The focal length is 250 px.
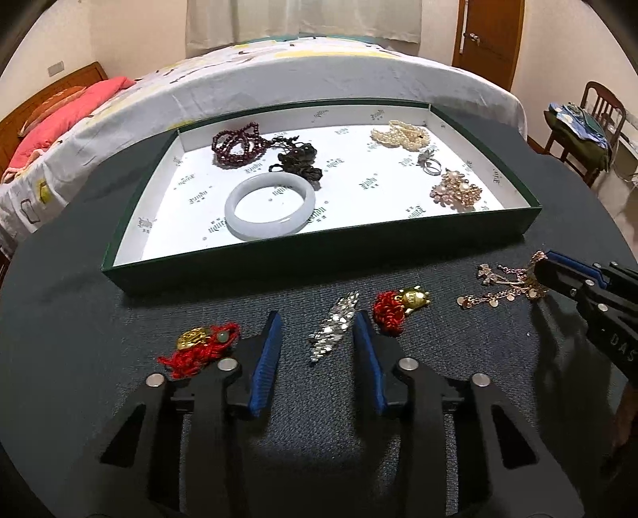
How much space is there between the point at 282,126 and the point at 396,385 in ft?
0.93

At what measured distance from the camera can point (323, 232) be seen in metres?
0.12

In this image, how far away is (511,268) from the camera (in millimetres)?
145

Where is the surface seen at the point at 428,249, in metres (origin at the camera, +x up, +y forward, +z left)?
(0.005, 0.149, -0.071)

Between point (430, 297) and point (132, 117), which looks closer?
point (430, 297)

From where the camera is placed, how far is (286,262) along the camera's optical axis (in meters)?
0.13

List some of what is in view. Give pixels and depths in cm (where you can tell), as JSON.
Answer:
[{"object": "pale bangle", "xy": [269, 206]}, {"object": "wooden chair", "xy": [589, 174]}, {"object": "green box", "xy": [527, 220], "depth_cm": 14.5}, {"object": "pearl brooch", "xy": [455, 190], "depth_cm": 17.5}, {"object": "pearl string", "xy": [401, 134]}, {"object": "crystal hair clip", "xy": [334, 325], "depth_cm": 12.5}]

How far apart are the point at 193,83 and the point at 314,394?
0.52 m

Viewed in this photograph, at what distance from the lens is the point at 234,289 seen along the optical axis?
141 mm

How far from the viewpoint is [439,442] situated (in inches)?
1.69

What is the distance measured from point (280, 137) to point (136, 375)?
0.25 metres

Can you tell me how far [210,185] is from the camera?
0.671 feet

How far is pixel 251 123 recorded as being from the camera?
0.791 feet

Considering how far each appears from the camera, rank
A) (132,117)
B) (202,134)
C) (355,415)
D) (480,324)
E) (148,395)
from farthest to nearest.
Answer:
(132,117), (202,134), (480,324), (355,415), (148,395)

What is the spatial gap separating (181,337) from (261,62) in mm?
469

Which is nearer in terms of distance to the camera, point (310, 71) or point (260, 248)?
point (260, 248)

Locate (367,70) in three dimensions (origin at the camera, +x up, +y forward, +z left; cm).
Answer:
(35.0, 35.8, -9.0)

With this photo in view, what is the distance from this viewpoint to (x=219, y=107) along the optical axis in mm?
371
